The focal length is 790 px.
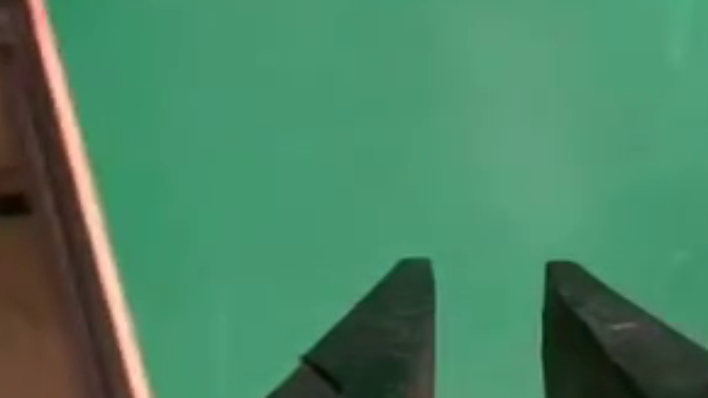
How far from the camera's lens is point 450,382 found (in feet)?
0.79

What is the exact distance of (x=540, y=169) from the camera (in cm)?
23.5

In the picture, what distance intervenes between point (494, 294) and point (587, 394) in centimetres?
15.5

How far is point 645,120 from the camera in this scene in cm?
22.5

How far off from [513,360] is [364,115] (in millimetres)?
88

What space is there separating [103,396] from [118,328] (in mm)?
23

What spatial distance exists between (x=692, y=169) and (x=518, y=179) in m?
0.05

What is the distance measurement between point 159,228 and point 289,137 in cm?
5.5

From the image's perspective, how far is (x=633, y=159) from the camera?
22.6cm

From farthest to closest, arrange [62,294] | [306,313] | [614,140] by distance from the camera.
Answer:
[62,294] > [306,313] > [614,140]

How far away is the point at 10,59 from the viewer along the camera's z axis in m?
0.29

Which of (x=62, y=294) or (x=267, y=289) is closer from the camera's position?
(x=267, y=289)

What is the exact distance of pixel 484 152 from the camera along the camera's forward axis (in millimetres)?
240

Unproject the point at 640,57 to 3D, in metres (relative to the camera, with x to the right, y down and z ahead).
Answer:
(0.085, -0.042, 0.226)

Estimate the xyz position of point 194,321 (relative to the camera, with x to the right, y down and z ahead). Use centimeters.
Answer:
(-5.2, 4.0, 26.9)

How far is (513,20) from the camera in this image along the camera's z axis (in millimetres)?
238

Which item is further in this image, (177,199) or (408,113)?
(177,199)

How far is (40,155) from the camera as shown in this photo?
287 millimetres

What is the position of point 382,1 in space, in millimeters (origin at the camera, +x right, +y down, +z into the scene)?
(9, -63, 251)

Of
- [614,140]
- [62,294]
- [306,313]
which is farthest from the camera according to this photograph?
[62,294]

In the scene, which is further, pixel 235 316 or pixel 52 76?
pixel 52 76

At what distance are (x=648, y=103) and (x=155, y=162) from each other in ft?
0.53

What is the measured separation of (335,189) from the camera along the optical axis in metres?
0.26
